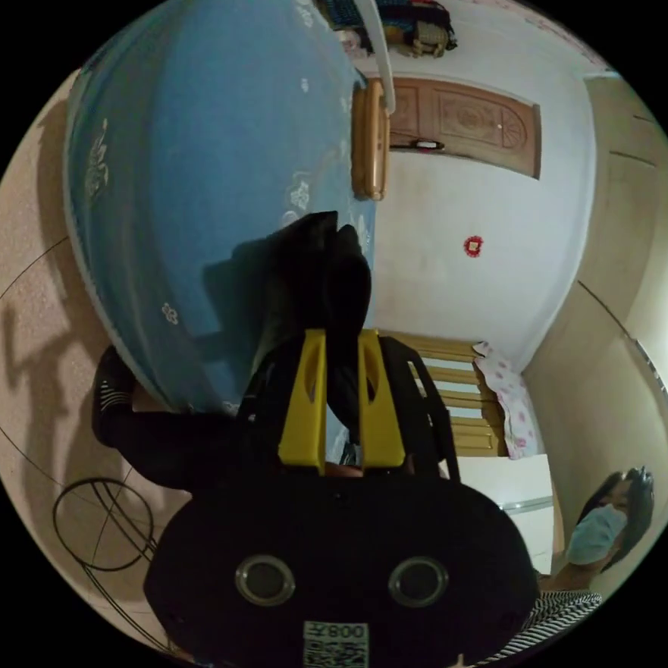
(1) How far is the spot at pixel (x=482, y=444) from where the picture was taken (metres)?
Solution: That's 1.818 m.
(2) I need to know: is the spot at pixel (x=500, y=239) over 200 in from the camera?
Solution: No
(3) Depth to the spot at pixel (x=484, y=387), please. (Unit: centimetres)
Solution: Roughly 239.4 cm from the viewpoint.
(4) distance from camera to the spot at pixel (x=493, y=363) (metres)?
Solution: I'd say 2.616 m.
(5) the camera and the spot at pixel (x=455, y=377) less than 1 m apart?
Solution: No
